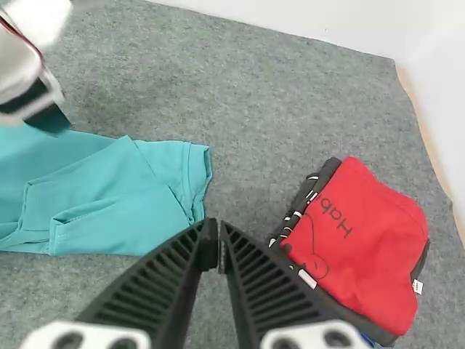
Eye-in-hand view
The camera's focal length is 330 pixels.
Q1. Width across the folded red shirt at <357, 241>, please.
A1. 5.1 in

Q2. What is the distance between the teal shirt at <109, 189> and the folded red shirt at <357, 241>, measured point to point?
A2. 10.6 in

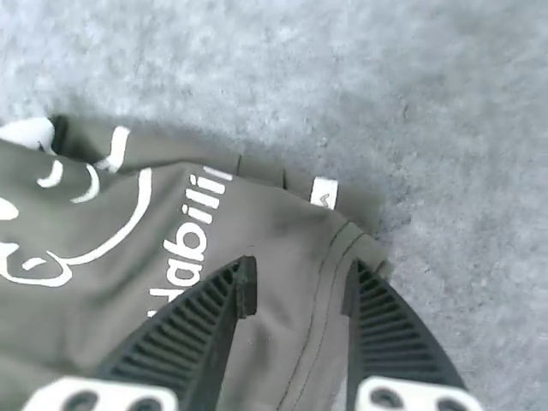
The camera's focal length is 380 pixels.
Q3. Width across the small white label at <323, 193>, please.
A3. 0.4 in

